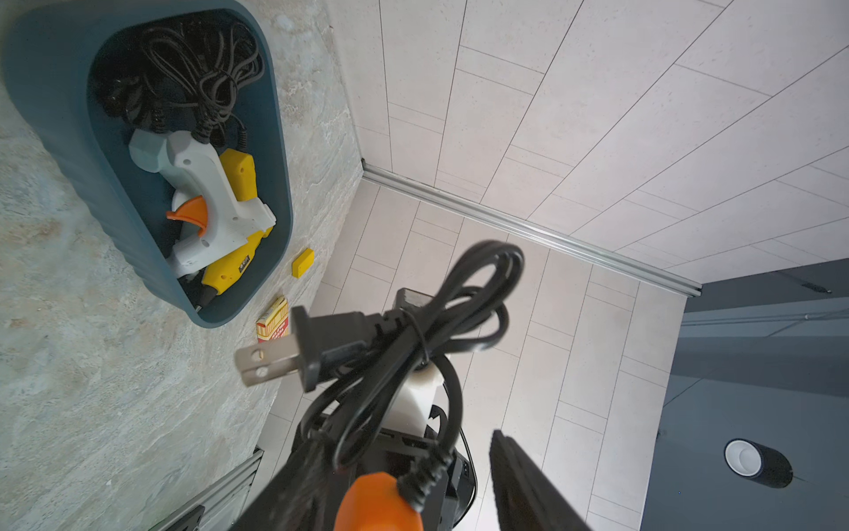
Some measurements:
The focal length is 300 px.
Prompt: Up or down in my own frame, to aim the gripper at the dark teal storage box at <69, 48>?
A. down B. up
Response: B.

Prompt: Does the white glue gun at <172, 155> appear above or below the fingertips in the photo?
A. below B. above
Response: B.

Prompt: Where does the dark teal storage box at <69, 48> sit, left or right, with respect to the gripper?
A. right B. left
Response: B.

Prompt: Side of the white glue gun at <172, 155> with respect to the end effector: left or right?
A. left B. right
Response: A.

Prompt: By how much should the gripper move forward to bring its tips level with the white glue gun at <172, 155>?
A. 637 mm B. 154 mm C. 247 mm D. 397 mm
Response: B.

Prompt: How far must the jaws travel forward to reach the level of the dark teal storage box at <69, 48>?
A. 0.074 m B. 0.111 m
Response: B.

